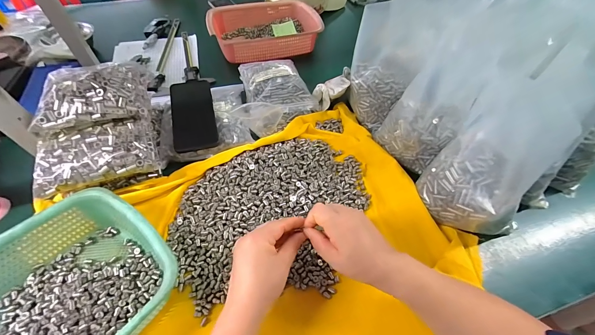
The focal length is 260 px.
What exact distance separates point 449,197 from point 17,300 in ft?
1.93

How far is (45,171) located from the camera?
371 millimetres

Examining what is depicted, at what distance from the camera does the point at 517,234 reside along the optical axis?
1.334ft

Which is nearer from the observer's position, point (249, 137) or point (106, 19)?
point (249, 137)

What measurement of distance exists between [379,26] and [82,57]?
2.182 ft

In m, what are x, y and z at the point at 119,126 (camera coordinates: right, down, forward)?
(-0.280, -0.064, 0.409)

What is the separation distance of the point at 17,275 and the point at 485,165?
0.66 metres

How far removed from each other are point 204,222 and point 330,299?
0.712ft

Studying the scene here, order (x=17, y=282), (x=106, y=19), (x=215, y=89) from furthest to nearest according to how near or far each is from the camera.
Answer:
(x=106, y=19)
(x=215, y=89)
(x=17, y=282)

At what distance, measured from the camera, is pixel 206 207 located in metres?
0.42

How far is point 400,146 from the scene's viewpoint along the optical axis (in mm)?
443

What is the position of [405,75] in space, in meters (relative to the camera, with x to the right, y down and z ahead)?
(0.205, -0.174, 0.494)

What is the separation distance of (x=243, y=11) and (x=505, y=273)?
890mm

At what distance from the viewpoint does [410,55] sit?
47.7cm

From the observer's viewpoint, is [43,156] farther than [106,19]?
No

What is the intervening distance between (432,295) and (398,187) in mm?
186

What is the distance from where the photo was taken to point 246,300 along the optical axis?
0.27m

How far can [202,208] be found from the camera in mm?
420

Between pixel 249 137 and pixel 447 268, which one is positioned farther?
pixel 249 137

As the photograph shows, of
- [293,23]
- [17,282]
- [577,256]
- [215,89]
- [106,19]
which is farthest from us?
[106,19]

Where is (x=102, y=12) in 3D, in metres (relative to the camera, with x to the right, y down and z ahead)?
(-0.656, -0.522, 0.876)

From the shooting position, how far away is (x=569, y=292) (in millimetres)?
353

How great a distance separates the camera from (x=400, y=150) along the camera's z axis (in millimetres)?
450
